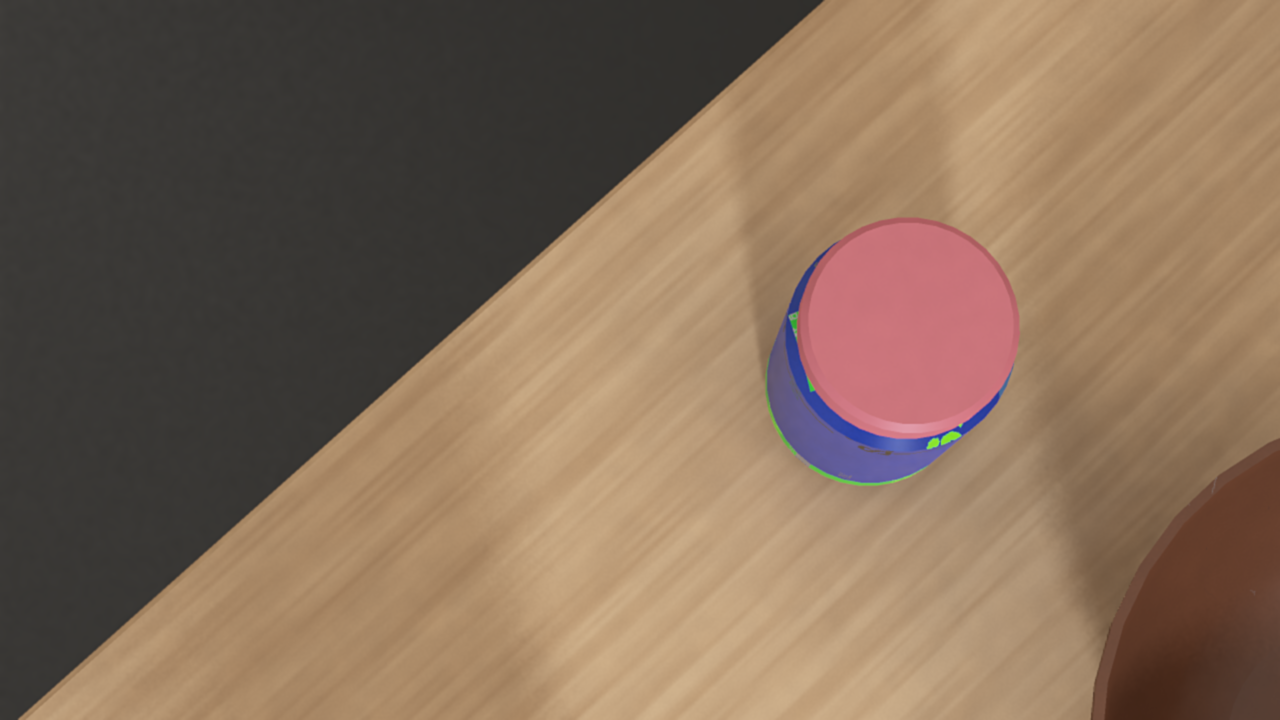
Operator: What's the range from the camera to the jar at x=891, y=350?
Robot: About 0.528 metres from the camera.
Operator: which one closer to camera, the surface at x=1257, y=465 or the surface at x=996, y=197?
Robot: The surface at x=1257, y=465 is nearer.
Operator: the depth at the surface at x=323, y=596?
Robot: The surface at x=323, y=596 sits about 0.624 metres away.
